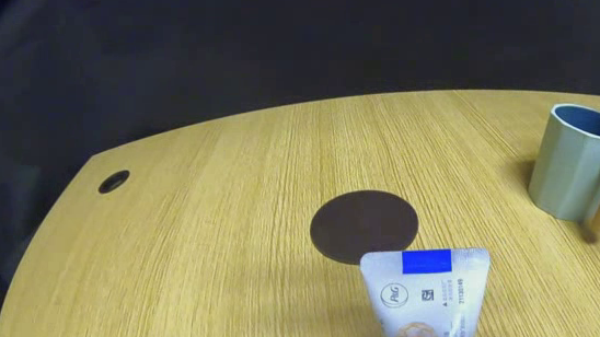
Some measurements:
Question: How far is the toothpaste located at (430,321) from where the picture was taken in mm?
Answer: Approximately 97 millimeters

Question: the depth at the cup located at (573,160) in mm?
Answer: Approximately 262 millimeters

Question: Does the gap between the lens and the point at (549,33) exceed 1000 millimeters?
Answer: No

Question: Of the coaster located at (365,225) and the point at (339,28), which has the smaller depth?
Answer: The coaster located at (365,225)

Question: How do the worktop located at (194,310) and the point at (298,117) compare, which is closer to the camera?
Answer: The worktop located at (194,310)

